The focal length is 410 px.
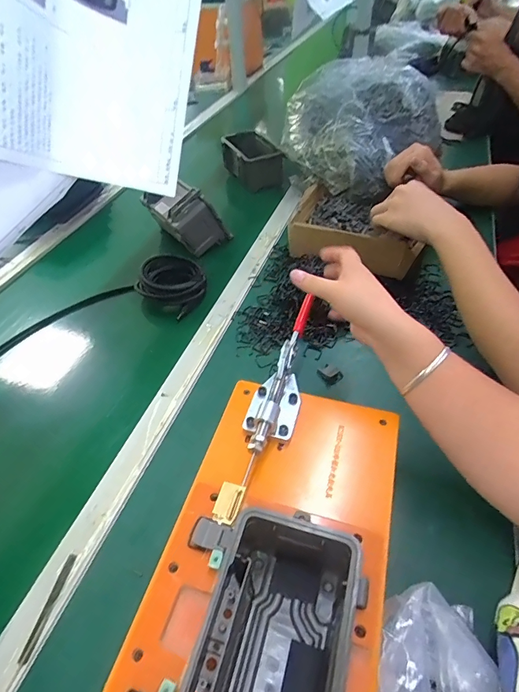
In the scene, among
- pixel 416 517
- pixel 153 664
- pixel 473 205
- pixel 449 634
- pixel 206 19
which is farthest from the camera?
pixel 206 19

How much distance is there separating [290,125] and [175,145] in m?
0.593

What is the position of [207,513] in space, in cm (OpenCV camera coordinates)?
(-4.3, 13.7, 33.5)

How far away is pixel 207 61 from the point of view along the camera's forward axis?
138.3 cm

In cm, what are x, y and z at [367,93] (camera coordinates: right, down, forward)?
(20.3, -47.6, 76.8)

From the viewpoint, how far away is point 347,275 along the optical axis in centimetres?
42.4

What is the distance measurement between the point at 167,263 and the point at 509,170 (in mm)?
685

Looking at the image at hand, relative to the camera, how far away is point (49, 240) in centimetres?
85.9

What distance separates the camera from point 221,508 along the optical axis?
333 mm

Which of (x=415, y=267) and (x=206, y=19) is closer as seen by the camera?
(x=415, y=267)

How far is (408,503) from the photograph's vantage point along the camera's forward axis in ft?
1.427

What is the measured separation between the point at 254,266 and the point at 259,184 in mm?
308

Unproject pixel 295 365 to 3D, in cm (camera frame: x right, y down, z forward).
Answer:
(5.0, 2.8, 57.1)

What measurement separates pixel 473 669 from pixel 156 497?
0.320 meters

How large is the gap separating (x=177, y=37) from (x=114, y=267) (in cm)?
77.2

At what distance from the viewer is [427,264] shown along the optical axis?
2.356ft

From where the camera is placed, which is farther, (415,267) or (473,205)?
(473,205)

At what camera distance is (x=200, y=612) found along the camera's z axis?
29.0 centimetres

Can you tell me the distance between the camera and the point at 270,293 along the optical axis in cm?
68.5

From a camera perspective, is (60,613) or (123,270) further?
(123,270)

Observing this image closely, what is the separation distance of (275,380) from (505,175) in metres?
0.691

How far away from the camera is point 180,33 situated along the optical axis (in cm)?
33.4

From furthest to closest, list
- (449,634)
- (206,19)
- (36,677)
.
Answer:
(206,19) → (36,677) → (449,634)
